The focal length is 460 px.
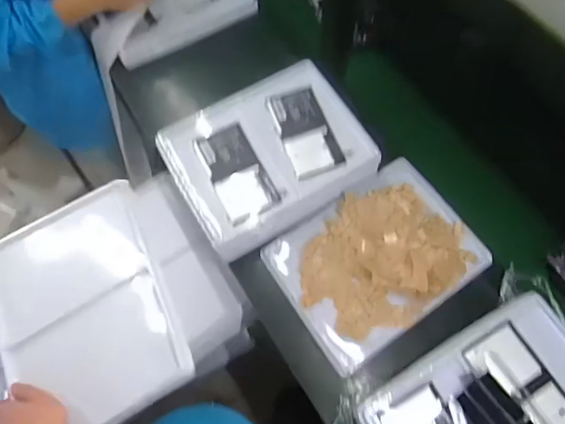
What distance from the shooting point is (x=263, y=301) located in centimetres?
78.7

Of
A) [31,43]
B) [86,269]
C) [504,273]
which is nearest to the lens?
[86,269]

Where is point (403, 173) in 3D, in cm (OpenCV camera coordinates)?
(23.2, -7.4, 85.8)

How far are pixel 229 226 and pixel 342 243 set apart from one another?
203 mm

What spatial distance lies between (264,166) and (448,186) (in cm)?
44.1

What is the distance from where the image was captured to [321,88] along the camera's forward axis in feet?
2.740

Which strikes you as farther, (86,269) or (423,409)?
(86,269)

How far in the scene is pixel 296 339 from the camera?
2.467 feet

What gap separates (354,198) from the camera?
82.8 cm

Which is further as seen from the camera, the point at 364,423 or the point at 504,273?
the point at 504,273

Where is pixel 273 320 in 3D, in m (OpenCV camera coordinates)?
(-0.014, 0.180, 0.774)

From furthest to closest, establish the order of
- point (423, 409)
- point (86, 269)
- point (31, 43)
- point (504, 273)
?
point (31, 43) → point (504, 273) → point (86, 269) → point (423, 409)

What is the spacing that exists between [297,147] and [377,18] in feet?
1.351

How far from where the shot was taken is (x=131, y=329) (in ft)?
2.259

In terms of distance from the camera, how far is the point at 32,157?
1780mm

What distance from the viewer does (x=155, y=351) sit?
0.677m

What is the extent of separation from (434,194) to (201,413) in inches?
25.55

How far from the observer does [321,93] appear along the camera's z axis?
2.733 feet

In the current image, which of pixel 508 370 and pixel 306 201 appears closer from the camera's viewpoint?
pixel 508 370

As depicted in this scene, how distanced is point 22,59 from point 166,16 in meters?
0.311

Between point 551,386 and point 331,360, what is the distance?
31.5 centimetres

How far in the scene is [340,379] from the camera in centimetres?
72.4

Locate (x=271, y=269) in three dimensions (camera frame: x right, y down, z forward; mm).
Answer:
(-18, 96, 787)
